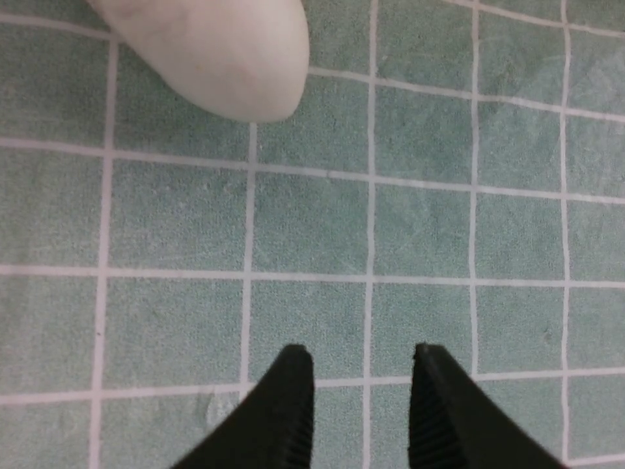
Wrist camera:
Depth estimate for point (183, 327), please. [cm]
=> About 20.6 centimeters.
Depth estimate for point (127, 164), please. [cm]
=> About 20.3 centimeters.
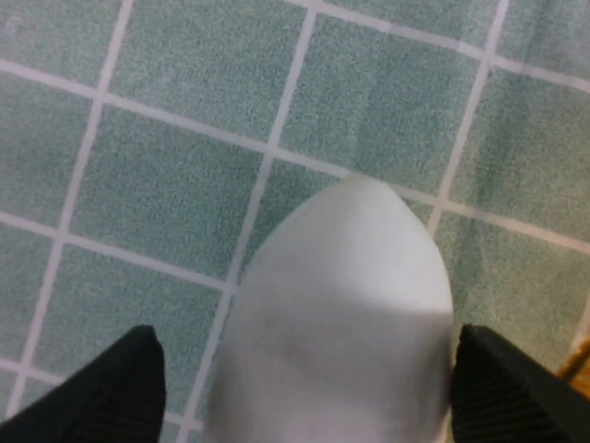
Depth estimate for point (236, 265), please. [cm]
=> About 14.9 centimeters.
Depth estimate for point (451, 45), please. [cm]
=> About 14.4 centimeters.
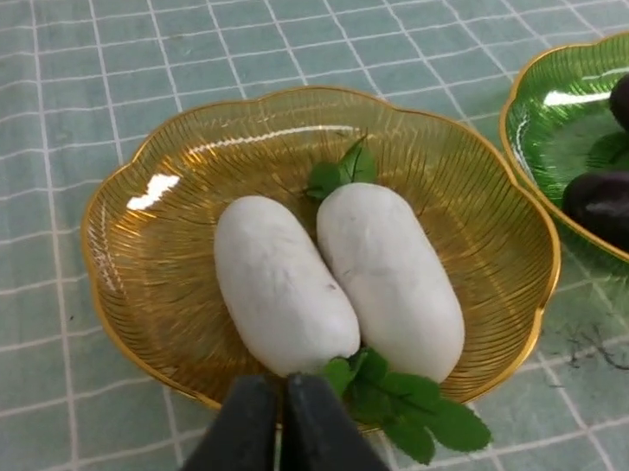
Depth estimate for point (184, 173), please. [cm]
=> About 46.3 centimeters.
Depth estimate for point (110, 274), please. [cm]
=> About 40.2 centimeters.
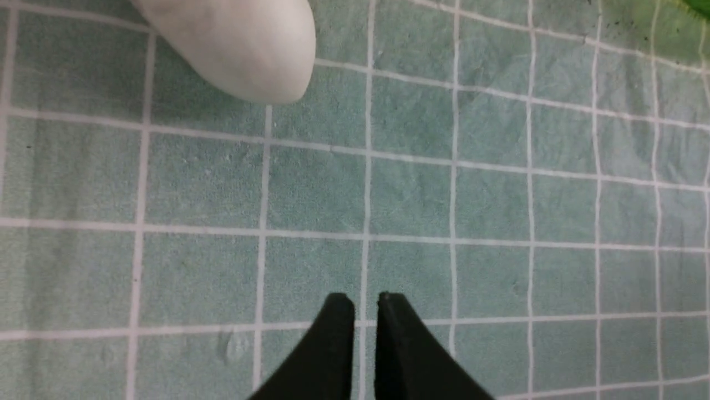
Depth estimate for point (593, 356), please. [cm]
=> About 27.9 centimeters.
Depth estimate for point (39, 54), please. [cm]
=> About 18.5 centimeters.
